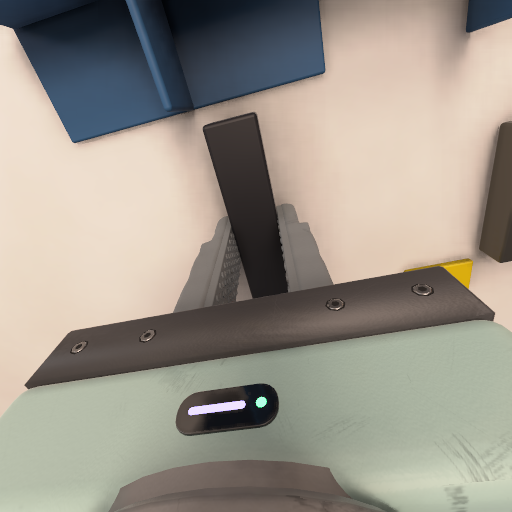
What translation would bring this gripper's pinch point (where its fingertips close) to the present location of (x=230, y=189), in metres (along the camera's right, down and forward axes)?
(-0.016, -0.017, -0.035)

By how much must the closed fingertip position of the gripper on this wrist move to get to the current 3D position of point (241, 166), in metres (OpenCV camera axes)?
(-0.010, -0.027, -0.041)

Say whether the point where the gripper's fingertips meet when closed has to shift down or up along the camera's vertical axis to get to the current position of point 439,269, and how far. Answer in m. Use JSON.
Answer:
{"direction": "down", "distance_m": 0.023}

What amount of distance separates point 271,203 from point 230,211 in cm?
2.4

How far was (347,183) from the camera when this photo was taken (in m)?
0.185

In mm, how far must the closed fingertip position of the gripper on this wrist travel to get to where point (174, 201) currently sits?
63

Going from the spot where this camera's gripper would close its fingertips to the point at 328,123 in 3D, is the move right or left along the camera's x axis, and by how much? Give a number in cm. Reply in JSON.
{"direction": "right", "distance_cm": 4.3}

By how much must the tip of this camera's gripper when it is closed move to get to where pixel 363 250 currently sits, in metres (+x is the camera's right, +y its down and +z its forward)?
(0.081, 0.016, 0.025)

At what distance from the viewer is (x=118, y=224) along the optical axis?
0.201m

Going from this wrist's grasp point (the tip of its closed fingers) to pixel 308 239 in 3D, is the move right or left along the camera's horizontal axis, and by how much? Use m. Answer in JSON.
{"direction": "right", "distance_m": 0.022}

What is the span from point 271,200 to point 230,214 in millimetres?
25

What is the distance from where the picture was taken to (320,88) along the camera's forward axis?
6.25 inches

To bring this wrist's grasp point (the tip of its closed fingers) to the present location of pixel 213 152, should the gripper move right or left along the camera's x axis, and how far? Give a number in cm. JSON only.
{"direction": "left", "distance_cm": 2.4}

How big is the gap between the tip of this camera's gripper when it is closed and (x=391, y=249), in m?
0.106

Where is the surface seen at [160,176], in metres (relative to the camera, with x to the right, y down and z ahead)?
(-0.065, -0.054, 0.184)

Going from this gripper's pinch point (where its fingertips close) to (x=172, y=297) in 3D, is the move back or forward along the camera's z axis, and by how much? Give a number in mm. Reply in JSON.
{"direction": "forward", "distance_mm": 49}

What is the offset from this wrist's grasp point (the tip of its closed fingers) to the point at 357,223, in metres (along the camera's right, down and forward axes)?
(0.072, -0.004, 0.014)

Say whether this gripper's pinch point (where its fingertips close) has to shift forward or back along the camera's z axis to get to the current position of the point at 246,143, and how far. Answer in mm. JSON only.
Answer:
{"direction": "back", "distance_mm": 47}

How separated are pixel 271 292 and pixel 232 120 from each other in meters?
0.106

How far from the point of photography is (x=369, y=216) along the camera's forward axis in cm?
19.6
